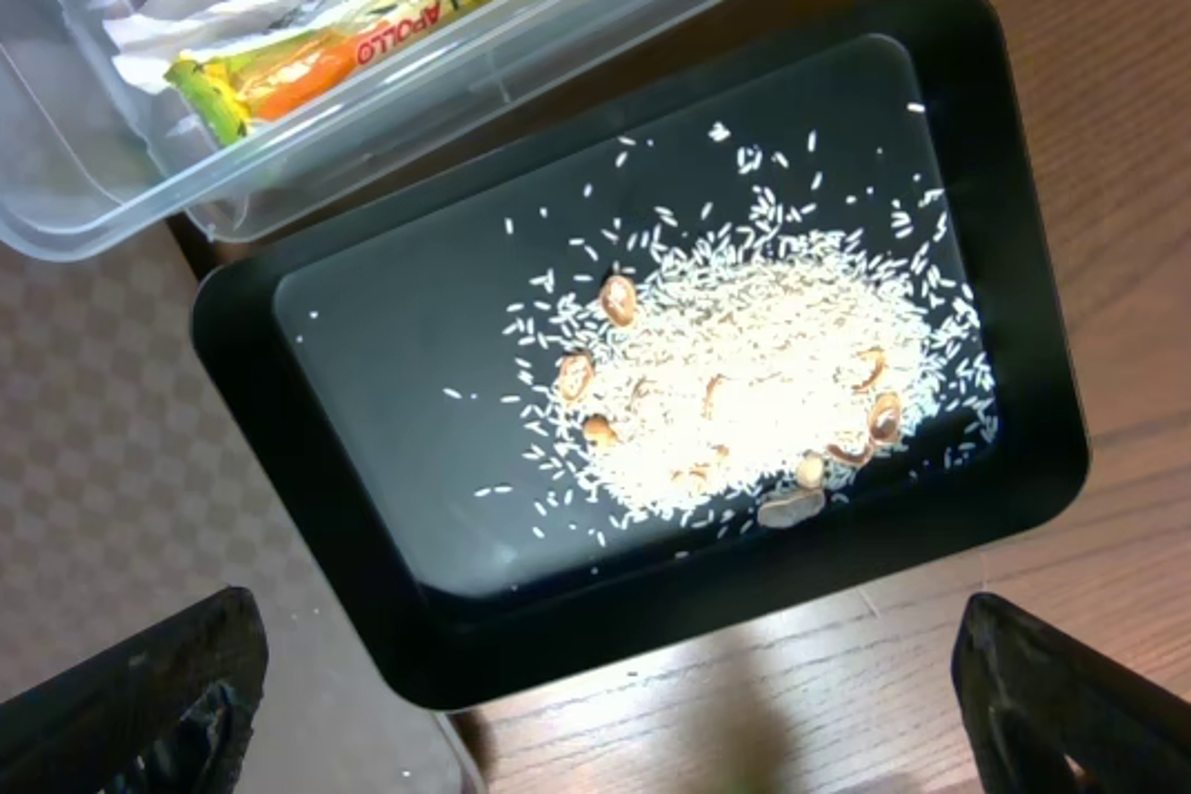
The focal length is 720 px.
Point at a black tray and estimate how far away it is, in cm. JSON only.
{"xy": [347, 323], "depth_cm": 27.6}
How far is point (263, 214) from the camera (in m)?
0.259
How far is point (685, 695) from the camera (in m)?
0.328
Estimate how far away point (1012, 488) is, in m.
0.273
